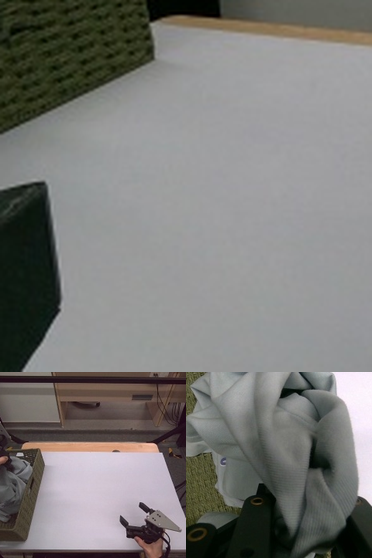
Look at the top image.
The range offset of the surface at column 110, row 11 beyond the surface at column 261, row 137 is 13 cm.
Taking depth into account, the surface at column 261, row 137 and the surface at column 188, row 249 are 12 cm apart.
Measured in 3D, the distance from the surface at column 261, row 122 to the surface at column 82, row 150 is 13 cm.
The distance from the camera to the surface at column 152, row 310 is 25 cm.
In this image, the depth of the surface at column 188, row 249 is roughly 29 cm.
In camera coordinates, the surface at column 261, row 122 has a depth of 40 cm.
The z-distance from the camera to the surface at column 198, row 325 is 24 cm.
